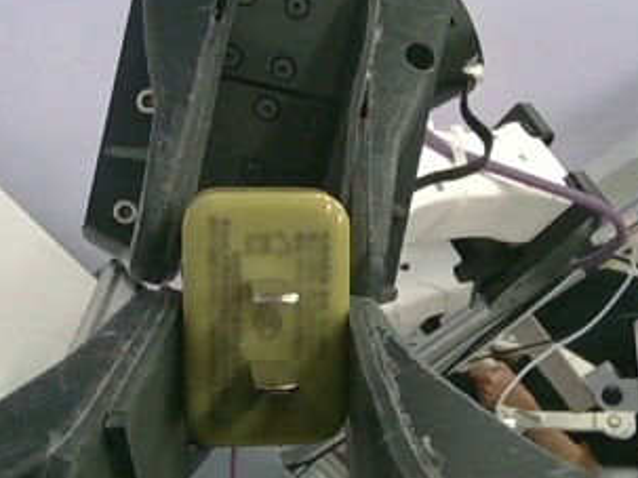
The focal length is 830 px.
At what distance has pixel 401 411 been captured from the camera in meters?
0.090

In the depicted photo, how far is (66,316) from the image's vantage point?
73.4cm

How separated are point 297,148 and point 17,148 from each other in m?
0.655

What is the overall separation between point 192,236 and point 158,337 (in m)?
0.016

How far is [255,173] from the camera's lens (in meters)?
0.221

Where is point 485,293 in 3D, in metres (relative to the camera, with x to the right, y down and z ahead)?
(0.111, 0.037, 0.559)

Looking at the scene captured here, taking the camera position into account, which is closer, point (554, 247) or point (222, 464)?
point (554, 247)

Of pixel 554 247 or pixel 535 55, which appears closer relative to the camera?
pixel 554 247

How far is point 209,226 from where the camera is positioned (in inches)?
4.88

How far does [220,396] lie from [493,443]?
5.7 centimetres

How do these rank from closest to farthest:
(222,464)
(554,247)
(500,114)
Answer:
(554,247) < (222,464) < (500,114)

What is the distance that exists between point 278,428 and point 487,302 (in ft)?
1.466

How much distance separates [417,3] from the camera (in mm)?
210

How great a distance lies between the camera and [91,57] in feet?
2.528

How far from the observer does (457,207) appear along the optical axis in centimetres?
44.0

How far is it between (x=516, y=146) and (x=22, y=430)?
45.4 centimetres

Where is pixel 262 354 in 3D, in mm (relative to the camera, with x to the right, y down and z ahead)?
(-9, 18, 127)

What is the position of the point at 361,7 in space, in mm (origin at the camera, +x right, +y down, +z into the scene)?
(11, -63, 222)

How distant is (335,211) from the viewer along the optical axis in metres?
0.127

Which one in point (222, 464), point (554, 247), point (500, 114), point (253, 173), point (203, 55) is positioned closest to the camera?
point (203, 55)

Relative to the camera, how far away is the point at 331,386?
129 millimetres

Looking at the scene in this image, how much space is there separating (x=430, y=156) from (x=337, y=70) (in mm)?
219
